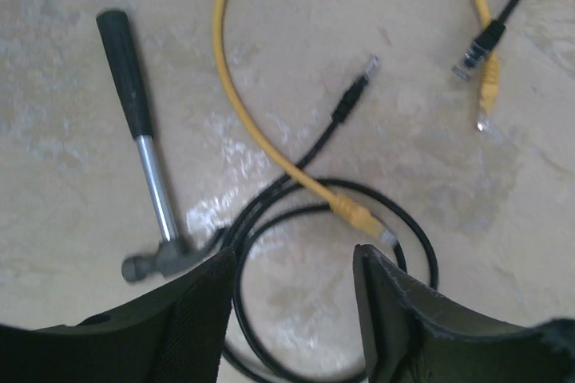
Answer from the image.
the hammer less than 6 inches from the end effector fingertips
Answer yes or no.

Yes.

